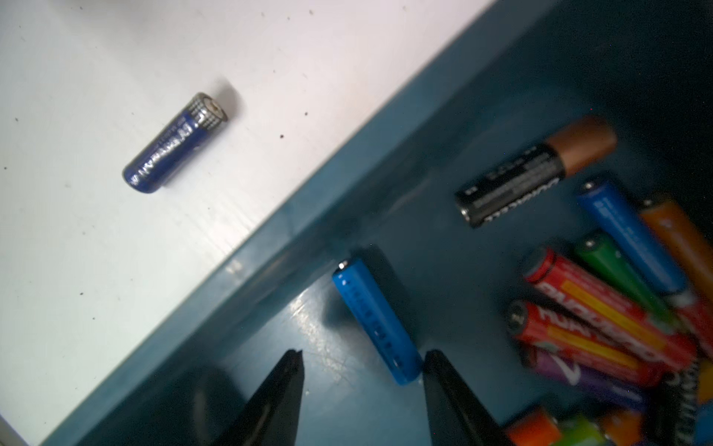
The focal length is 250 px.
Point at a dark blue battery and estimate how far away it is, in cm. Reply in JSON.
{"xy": [175, 142], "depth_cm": 9.9}
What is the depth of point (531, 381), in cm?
10.3
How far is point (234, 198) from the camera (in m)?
0.106
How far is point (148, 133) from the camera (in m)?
0.106
